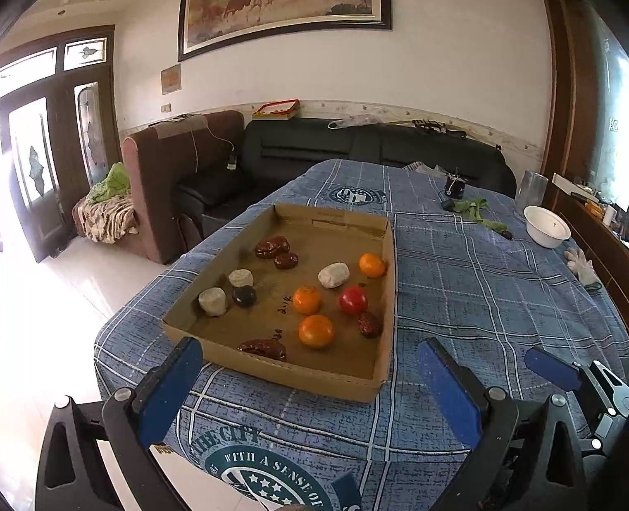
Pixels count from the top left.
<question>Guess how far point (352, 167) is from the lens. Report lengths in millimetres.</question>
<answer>approximately 758 mm</answer>
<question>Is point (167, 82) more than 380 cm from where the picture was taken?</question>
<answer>nope</answer>
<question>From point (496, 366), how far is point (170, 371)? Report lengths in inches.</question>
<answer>approximately 12 in</answer>
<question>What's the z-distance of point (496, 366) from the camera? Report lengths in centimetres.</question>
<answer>approximately 21 cm</answer>
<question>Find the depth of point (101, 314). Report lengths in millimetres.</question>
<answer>approximately 1116 mm</answer>
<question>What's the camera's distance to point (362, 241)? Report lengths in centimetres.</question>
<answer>approximately 40 cm</answer>
